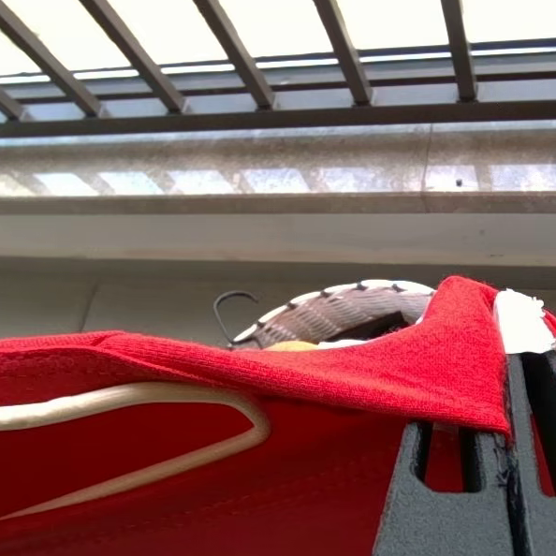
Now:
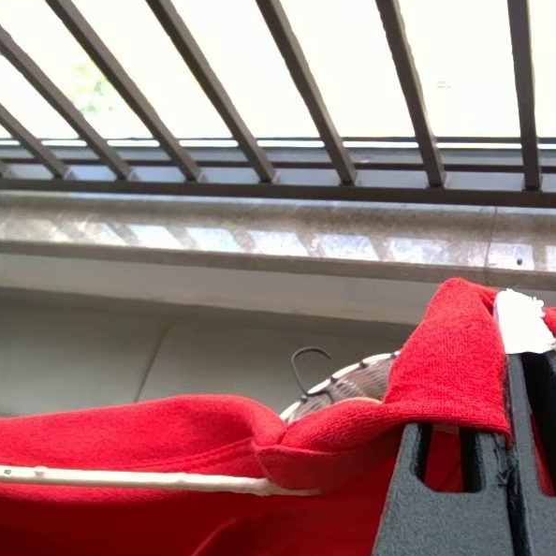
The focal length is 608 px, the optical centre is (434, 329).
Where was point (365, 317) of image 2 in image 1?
[304, 259]
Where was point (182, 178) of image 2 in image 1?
[80, 114]
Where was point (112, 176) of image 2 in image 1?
[2, 117]
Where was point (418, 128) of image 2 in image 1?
[336, 41]
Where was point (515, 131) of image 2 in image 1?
[443, 38]
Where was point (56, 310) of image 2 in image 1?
out of view
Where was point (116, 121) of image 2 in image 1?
out of view
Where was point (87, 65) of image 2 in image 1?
out of view
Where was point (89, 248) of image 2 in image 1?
out of view
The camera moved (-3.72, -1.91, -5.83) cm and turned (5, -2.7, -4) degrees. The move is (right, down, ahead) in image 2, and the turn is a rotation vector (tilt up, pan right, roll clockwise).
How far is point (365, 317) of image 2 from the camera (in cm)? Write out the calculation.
Match in image 1: (304, 259)
Lens distortion: small
With the camera's turn undone = (304, 259) rotated by (-5, 2.7, 4) degrees = (338, 305)
Disparity in x = 338 - 365 = -27 px
Pixels from centre = 338 - 434 = -96 px
Depth = (focal length * move right - pixels from centre * move ahead) / disparity = (608 * (-3.72) - (-96) * (-5.83)) / (-27) = (-2261.76 - 559.68) / (-27) = -2821.44 / (-27) = 104.5 cm
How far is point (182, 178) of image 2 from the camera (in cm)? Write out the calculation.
Match in image 1: (80, 114)
Lens distortion: small
With the camera's turn undone = (80, 114) rotated by (-5, 2.7, 4) degrees = (139, 155)
Disparity in x = 139 - 182 = -43 px
Pixels from centre = 139 - 434 = -295 px
Depth = (focal length * move right - pixels from centre * move ahead) / disparity = (608 * (-3.72) - (-295) * (-5.83)) / (-43) = (-2261.76 - 1719.85) / (-43) = -3981.61 / (-43) = 92.6 cm
